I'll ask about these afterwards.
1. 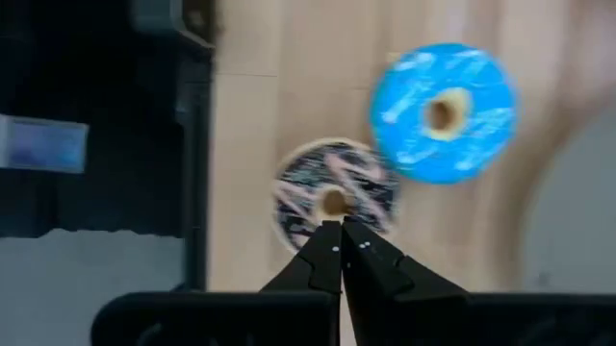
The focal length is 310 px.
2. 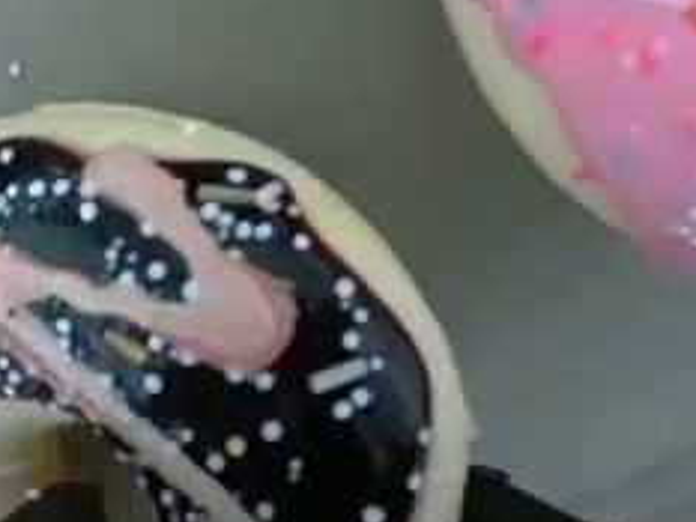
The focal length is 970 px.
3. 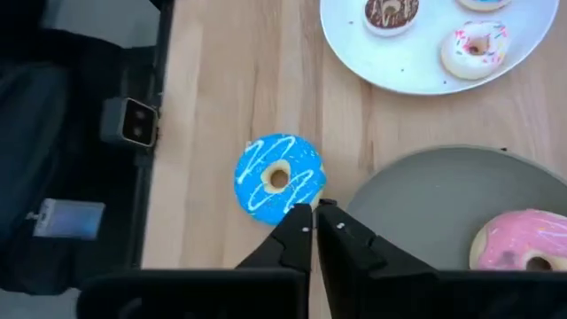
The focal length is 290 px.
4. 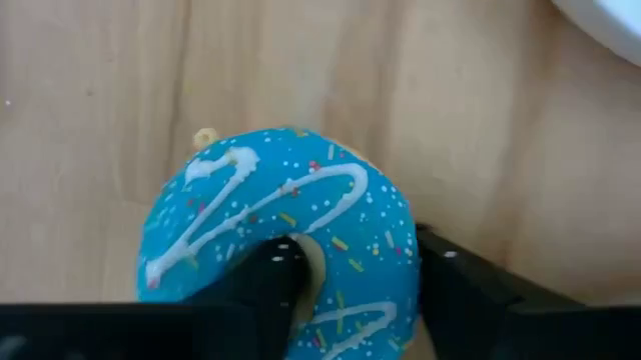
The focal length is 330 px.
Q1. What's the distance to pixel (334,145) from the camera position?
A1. 8.6 cm

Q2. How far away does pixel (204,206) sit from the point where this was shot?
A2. 8.5 cm

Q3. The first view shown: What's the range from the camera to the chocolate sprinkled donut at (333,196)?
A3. 18.0 cm

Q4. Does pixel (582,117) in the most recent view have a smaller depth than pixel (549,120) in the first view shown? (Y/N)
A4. Y

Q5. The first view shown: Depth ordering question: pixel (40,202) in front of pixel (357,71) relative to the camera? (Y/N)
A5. N

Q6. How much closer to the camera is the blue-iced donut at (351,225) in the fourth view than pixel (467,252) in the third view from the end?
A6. 2.9 cm

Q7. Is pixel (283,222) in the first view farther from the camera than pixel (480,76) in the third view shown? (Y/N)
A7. N

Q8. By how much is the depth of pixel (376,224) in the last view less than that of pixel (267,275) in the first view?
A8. 14.0 cm

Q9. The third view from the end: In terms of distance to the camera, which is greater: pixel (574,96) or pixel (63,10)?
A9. Pixel (63,10)

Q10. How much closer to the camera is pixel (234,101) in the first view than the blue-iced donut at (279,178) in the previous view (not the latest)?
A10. 4.7 cm

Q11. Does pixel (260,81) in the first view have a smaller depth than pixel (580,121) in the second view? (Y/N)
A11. N

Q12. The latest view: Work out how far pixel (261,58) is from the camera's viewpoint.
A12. 10.0 cm

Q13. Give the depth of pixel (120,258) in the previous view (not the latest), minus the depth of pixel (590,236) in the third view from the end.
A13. 35.3 cm

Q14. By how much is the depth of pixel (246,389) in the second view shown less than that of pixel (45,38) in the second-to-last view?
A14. 50.2 cm

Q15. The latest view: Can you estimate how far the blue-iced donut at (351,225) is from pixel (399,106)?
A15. 4.0 cm

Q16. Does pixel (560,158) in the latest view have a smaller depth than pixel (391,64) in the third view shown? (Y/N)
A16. Y

